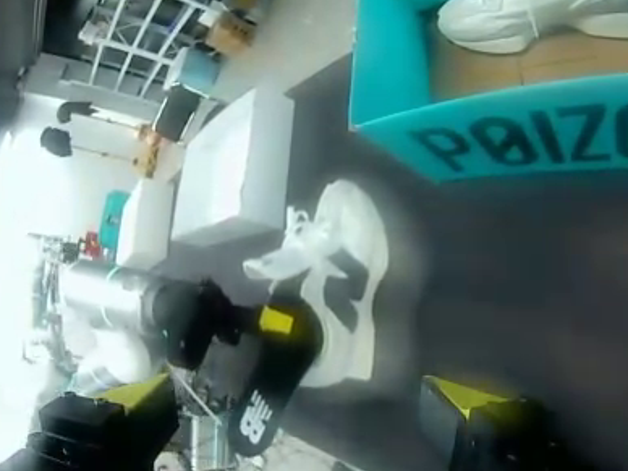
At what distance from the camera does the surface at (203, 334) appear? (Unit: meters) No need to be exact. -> 0.41
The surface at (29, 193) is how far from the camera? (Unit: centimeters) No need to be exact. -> 323
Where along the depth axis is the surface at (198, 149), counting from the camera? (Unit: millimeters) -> 843
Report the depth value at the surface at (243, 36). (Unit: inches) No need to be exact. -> 113
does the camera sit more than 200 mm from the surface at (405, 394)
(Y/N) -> Y
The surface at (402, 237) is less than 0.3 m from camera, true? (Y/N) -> N
